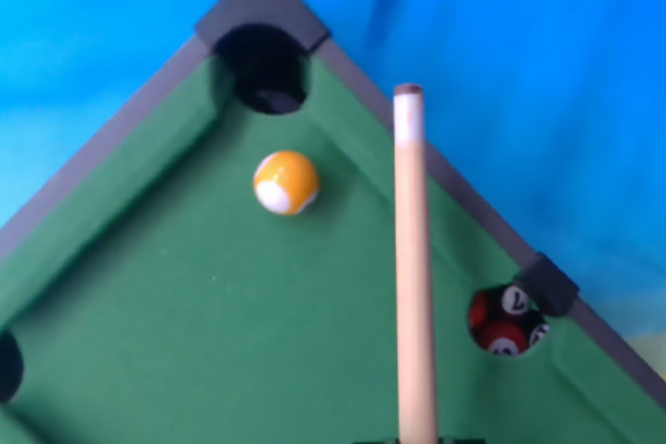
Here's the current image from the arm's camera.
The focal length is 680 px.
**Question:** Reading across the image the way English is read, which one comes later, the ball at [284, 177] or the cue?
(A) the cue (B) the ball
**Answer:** A

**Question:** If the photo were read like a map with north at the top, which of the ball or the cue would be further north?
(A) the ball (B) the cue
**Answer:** A

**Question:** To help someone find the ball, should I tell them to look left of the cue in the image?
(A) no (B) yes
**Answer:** B

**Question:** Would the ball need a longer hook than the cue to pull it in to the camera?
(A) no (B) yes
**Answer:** B

